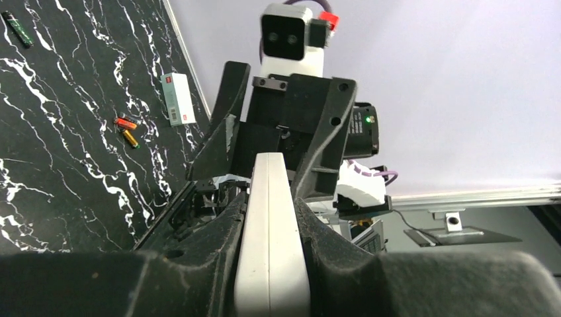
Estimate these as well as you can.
Operator: From where this photo was taken, how far away is the point at (501, 206)? (in cm) Spell it out.
Robot: eighty-two centimetres
Operator: Work out how far the point at (540, 274) is from the point at (545, 35). (in cm) Spell it out.
Robot: eighty-three centimetres
Operator: How far away does the point at (28, 264) sit from the point where this was shot? (in cm) Spell it out.
Robot: three centimetres
